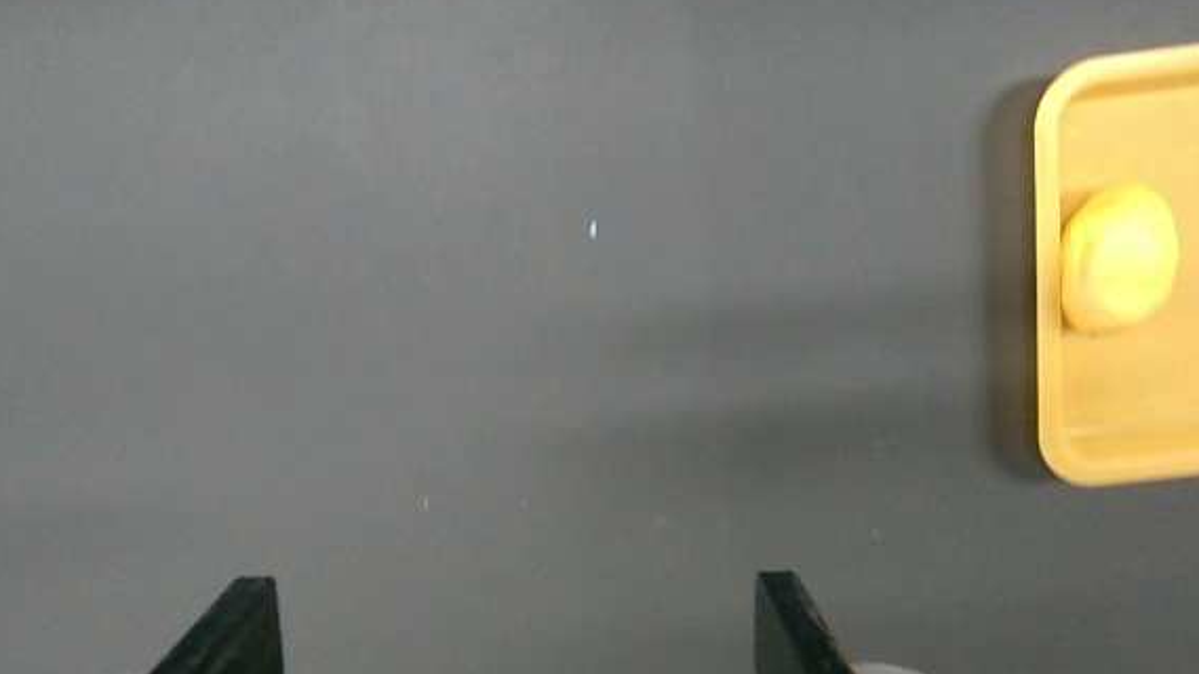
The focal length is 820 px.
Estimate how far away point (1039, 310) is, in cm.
49.7
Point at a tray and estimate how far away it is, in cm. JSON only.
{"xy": [1155, 428], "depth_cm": 53.7}
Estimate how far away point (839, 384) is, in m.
0.54
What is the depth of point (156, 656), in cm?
59.0
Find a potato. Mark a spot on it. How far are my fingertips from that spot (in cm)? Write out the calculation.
Where the fingertips would meet: at (520, 627), depth: about 16.4 cm
Potato: at (1119, 255), depth: about 46.7 cm
Forward = object depth - fingertip depth = 46.7 - 16.4 = 30.3 cm
Right of the fingertips: about 32.7 cm
Down from the fingertips: about -9.9 cm
Total distance = sqrt(forward^2 + right^2 + down^2) = sqrt(30.3^2 + 32.7^2 + (-9.9)^2) = 45.7 cm
